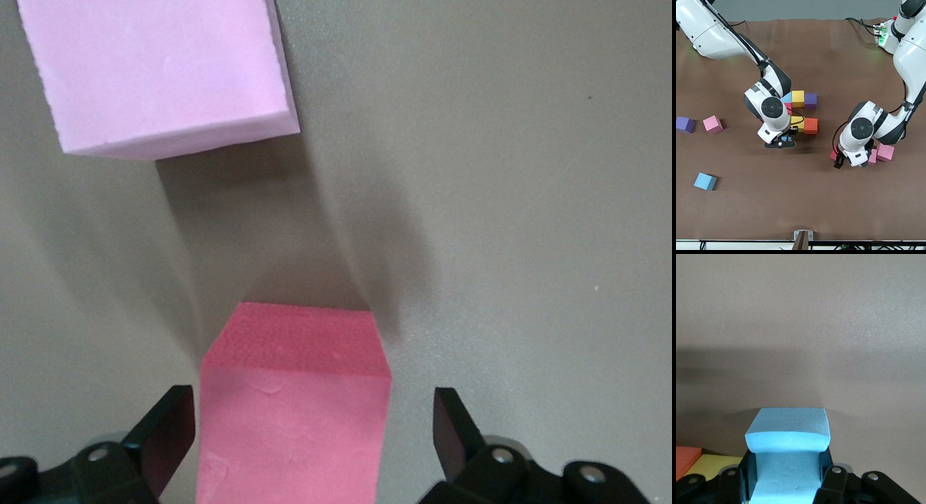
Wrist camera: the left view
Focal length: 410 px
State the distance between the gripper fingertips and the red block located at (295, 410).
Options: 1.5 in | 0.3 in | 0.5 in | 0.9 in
1.5 in
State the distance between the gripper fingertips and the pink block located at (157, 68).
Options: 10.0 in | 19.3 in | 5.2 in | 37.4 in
5.2 in
